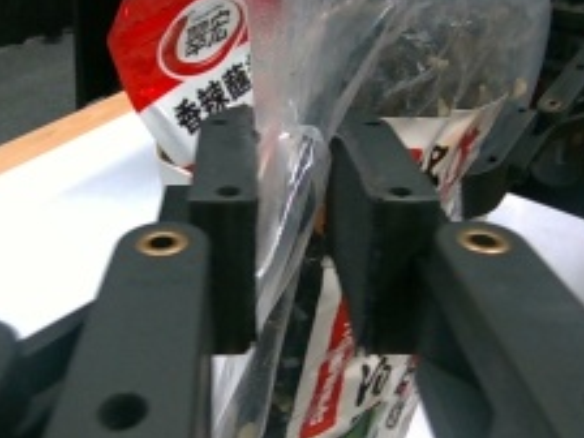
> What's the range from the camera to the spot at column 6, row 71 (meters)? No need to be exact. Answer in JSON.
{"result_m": 2.28}
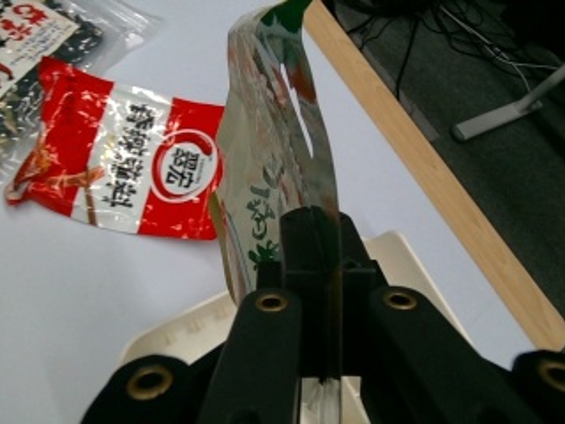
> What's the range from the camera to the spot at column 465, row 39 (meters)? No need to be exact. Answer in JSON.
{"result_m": 1.74}
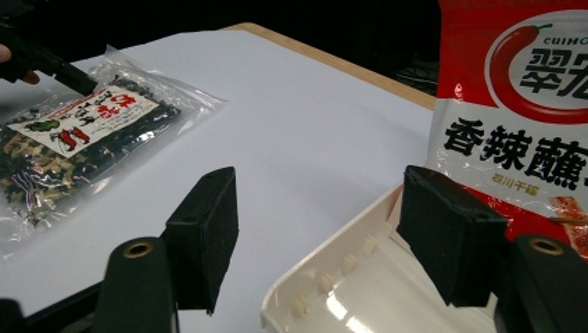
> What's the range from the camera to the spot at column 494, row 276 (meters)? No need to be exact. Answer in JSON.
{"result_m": 0.07}
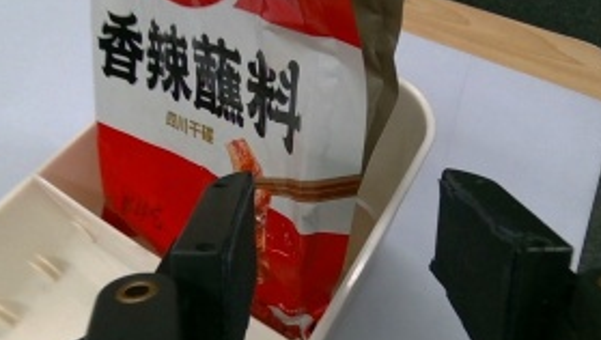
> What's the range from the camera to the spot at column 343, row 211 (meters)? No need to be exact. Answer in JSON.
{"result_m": 0.13}
